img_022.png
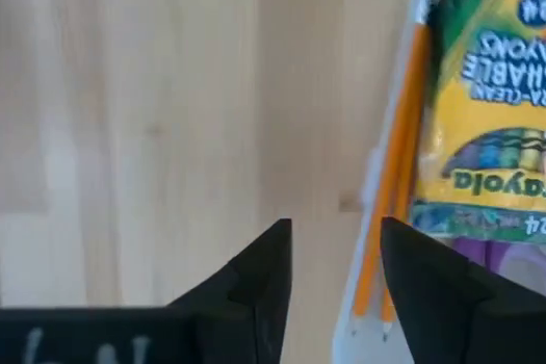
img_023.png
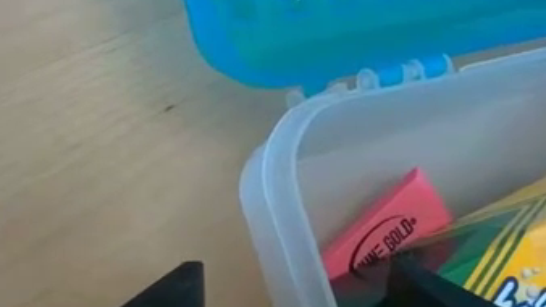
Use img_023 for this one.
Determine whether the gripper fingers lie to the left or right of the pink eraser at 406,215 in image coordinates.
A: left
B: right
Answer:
A
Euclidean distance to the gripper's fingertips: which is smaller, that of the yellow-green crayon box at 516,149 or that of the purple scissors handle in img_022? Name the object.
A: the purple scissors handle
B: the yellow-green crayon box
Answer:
B
